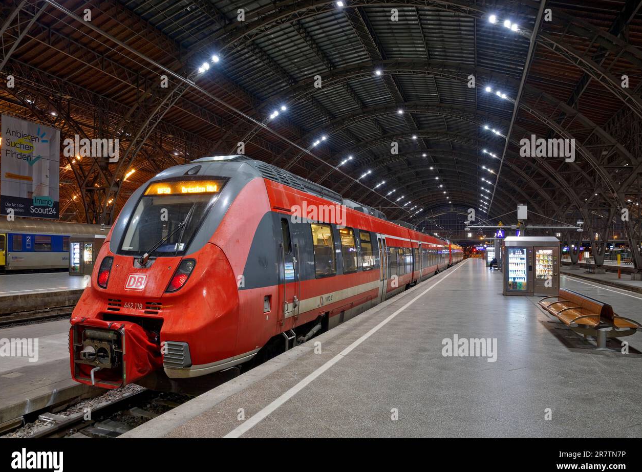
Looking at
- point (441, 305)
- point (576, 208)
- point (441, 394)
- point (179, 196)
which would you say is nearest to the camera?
point (441, 394)

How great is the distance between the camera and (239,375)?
5486 mm

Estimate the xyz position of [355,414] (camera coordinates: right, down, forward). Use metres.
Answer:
(0.34, 1.77, 4.01)

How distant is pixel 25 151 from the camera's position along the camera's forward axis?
19.1 meters

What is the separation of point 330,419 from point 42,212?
21931 mm

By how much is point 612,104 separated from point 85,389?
1016 inches

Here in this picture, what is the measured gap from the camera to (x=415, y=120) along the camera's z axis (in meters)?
36.8

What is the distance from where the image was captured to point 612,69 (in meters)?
17.7

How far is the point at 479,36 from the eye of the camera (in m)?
20.7

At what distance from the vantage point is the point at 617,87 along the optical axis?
16.0m

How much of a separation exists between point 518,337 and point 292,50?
20.9 m

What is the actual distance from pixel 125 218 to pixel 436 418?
4.96m

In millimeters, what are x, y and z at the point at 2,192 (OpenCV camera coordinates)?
(-14537, -1973, 18515)

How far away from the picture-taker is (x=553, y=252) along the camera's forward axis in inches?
576

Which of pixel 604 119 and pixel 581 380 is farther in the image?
pixel 604 119

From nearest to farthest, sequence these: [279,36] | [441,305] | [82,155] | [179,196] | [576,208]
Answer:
[179,196] → [441,305] → [279,36] → [82,155] → [576,208]

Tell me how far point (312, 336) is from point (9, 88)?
865 inches

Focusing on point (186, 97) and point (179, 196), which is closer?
point (179, 196)

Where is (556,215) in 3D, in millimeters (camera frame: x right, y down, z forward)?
(23177, -1985, 40293)

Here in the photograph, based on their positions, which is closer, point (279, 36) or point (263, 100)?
point (279, 36)

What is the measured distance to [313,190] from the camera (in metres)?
8.82

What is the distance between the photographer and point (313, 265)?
7.64m

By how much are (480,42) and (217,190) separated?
2055 centimetres
